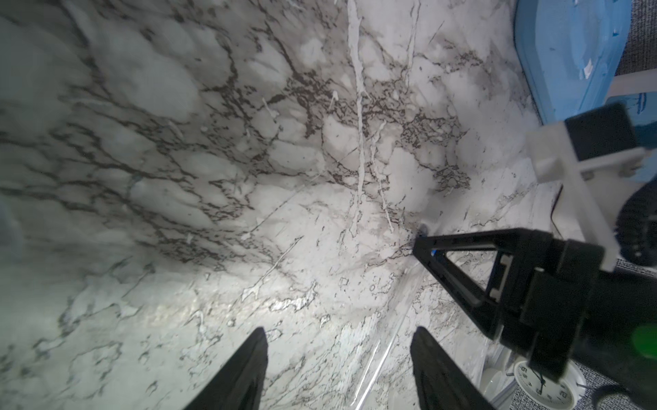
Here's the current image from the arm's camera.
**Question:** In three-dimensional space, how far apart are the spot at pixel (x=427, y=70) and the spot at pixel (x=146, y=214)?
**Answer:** 18.5 cm

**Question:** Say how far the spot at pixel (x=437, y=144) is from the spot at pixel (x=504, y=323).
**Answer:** 12.8 cm

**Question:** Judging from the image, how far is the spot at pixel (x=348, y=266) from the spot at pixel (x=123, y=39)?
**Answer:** 15.1 cm

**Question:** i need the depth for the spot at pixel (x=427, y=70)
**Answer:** 16.5 cm

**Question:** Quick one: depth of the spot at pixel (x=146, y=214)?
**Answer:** 9.4 cm

